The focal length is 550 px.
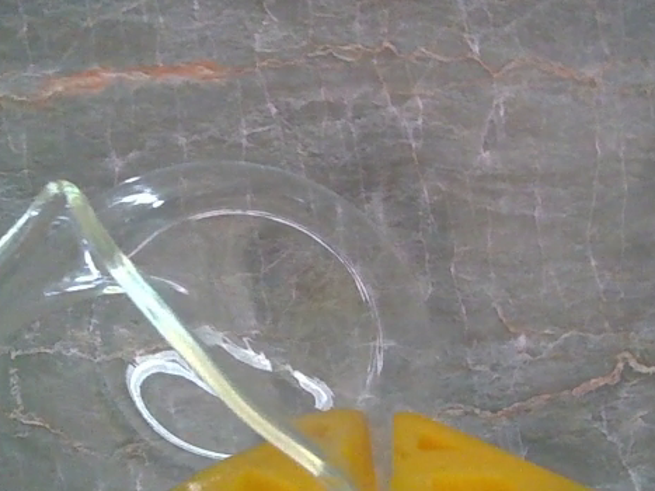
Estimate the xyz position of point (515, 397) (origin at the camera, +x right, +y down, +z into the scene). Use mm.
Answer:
(61, 49, 173)

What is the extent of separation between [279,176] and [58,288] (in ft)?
0.259

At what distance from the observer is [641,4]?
5.90 inches

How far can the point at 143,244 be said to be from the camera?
0.174 metres

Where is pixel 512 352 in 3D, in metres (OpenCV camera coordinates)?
(0.059, 0.034, 0.170)

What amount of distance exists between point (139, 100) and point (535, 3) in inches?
4.71

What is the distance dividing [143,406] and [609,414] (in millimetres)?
151

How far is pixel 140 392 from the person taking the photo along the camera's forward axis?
183 millimetres

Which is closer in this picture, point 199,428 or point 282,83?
point 282,83

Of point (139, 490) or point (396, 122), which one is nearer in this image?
point (396, 122)

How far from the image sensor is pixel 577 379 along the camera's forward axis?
6.70 inches

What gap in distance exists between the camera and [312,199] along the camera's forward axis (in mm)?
168

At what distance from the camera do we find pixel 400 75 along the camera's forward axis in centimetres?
15.9

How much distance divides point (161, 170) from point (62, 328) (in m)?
0.061

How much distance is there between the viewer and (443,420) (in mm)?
176

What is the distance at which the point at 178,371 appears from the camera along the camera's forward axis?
0.592 feet

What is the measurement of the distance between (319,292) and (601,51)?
0.111 m

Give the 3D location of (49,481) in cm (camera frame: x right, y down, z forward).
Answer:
(-9.2, 7.8, 19.1)

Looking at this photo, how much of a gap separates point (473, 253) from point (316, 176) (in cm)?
5.4

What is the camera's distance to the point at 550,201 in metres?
0.162
